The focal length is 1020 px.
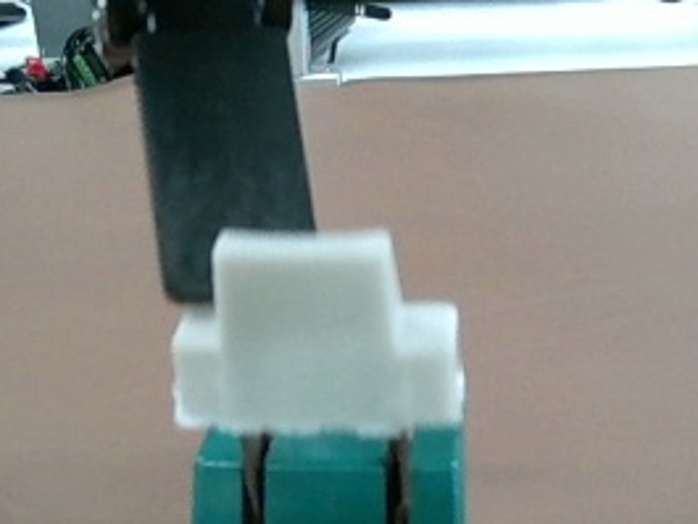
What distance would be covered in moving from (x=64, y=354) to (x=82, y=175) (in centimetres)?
20.4

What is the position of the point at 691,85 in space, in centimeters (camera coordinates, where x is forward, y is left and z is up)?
(62.6, -20.5, 10.4)

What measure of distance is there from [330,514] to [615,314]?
0.188 m

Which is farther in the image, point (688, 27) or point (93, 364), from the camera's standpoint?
point (688, 27)

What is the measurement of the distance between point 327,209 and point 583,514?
0.760ft

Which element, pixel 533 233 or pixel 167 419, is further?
pixel 533 233

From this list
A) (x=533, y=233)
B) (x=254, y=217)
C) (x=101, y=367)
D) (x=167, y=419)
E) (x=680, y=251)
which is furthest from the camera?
(x=533, y=233)

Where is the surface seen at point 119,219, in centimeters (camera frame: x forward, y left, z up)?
(42.7, 9.5, 1.7)

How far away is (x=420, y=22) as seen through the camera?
0.978m

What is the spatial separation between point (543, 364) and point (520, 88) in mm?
384

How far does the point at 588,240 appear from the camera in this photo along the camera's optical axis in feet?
1.244

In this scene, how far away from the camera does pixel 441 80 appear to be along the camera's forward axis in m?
0.669

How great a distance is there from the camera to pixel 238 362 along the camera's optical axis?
133mm

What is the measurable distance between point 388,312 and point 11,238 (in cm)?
31.3

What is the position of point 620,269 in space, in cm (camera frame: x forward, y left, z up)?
(34.9, -9.2, -0.3)

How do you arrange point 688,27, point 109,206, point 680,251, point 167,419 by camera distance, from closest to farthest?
point 167,419 → point 680,251 → point 109,206 → point 688,27

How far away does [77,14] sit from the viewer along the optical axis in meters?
0.831

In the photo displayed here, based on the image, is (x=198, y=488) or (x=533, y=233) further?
(x=533, y=233)

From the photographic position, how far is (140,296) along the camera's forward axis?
0.346 metres

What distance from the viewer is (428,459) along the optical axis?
15.2 centimetres

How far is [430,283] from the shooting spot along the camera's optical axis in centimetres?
34.6

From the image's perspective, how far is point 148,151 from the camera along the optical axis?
0.504 feet

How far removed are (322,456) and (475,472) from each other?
9.1 centimetres
